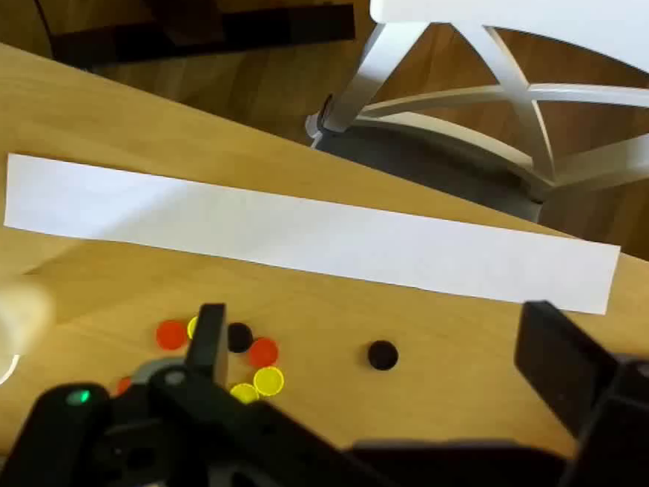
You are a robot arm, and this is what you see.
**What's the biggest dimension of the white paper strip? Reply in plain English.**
I'd guess 63.1 centimetres.

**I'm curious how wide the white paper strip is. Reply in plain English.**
About 7.3 centimetres across.

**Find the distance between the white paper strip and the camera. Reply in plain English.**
Somewhere near 55.0 centimetres.

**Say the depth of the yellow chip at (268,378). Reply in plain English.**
The yellow chip at (268,378) sits about 58.6 centimetres away.

